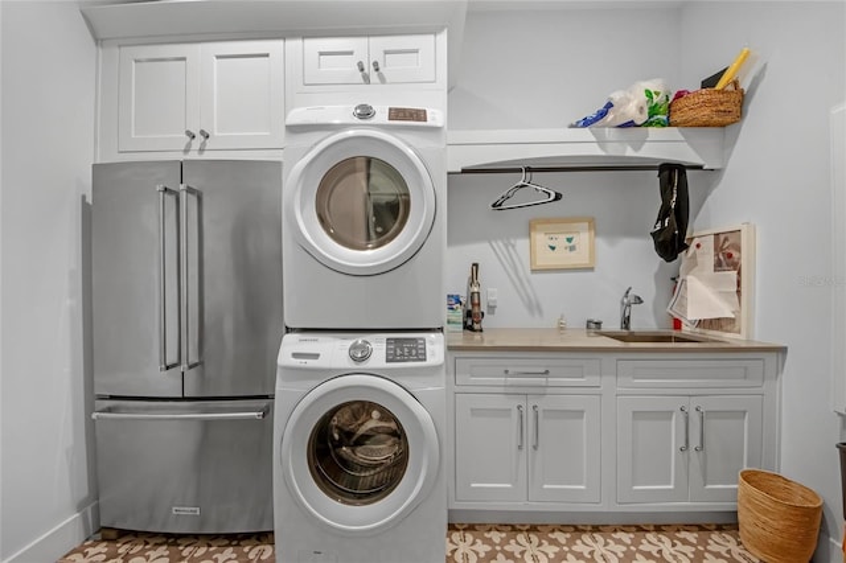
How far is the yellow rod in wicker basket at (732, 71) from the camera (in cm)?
205.9
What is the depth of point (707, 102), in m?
2.094
